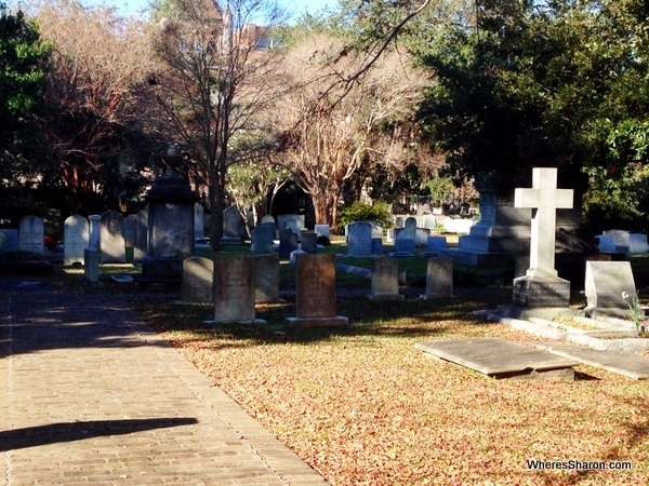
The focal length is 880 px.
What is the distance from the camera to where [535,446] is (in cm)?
710

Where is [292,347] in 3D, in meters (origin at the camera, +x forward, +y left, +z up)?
(11.96, 0.43, -1.42)

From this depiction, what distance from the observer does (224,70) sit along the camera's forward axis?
3238cm

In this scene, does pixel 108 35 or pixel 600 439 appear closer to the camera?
pixel 600 439

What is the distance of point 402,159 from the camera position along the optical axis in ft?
150

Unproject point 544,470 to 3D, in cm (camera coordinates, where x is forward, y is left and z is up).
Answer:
(649, -162, -168)

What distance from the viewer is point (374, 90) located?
142 feet

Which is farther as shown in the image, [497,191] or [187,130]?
[187,130]

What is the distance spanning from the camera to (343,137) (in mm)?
43125

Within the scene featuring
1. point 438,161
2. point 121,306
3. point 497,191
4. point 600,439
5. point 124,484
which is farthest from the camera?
point 438,161

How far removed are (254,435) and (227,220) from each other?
30.5 metres

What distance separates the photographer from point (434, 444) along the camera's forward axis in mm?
7137

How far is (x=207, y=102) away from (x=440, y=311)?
18041 mm

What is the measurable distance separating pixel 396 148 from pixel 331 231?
17.8ft

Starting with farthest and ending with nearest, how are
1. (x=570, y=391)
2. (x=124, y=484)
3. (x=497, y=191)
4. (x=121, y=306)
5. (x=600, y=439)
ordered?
1. (x=497, y=191)
2. (x=121, y=306)
3. (x=570, y=391)
4. (x=600, y=439)
5. (x=124, y=484)

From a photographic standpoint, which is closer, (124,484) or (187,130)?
(124,484)

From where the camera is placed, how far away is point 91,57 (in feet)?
126

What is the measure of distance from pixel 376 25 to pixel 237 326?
5.03 m

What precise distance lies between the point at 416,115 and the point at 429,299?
30.1 ft

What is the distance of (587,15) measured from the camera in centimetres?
1789

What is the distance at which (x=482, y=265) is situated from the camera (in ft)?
84.5

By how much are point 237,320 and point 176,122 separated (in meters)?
21.7

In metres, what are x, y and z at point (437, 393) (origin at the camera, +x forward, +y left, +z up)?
(9.05, -1.16, -1.55)
